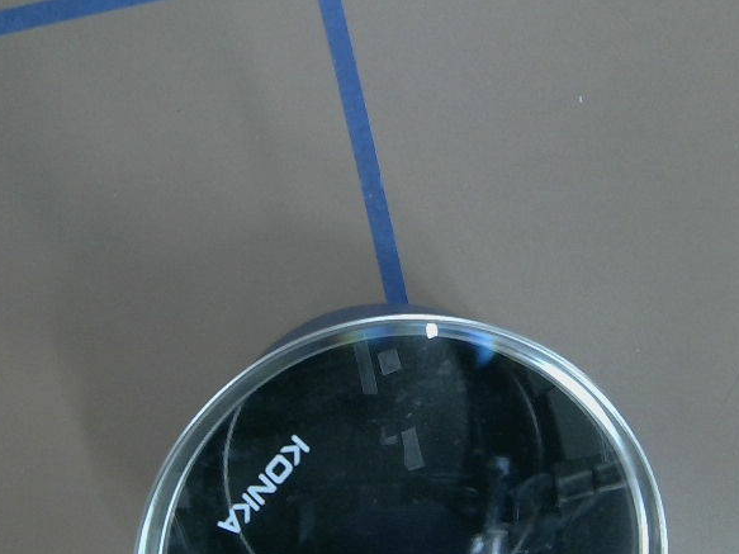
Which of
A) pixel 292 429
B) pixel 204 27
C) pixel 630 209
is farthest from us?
pixel 630 209

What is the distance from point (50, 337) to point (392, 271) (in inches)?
6.21

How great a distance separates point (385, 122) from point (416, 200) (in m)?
0.038

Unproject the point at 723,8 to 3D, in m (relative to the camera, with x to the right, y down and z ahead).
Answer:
(0.163, -0.124, 0.272)

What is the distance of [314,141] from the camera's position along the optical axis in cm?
26.5

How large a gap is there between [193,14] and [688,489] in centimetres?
32.6

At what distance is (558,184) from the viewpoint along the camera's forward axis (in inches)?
10.81

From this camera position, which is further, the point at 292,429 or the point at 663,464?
the point at 663,464

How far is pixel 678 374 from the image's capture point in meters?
0.288

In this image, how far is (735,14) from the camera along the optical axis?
27.3cm

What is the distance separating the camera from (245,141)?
263 millimetres

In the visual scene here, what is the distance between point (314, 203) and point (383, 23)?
85mm

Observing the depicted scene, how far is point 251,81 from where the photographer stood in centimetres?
26.1

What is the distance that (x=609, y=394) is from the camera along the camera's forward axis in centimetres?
28.6

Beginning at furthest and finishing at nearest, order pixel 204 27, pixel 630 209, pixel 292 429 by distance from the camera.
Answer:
pixel 630 209 → pixel 204 27 → pixel 292 429

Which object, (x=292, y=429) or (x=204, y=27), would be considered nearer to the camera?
(x=292, y=429)

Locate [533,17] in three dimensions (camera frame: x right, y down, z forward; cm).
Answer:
(7.4, -11.7, 26.7)

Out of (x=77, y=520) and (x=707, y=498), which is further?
(x=707, y=498)

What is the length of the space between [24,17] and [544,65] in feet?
0.749

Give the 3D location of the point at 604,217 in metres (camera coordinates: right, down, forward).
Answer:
(0.110, -0.028, 0.278)

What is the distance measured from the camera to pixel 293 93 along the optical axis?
262mm

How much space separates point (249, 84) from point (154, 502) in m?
0.175

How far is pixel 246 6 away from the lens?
258 mm
